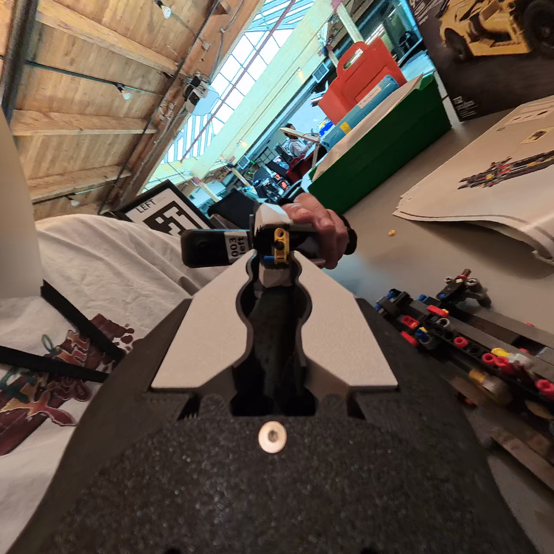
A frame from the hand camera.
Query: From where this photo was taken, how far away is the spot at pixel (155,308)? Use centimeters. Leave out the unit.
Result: 36.2
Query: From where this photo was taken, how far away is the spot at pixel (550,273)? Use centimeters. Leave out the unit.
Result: 15.6
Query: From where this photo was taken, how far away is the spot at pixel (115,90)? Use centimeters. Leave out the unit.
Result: 347.0
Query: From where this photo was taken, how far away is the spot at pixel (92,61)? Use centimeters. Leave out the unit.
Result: 289.7
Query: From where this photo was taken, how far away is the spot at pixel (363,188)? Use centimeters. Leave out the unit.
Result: 50.7
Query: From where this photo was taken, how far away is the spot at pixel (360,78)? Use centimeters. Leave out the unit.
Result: 112.7
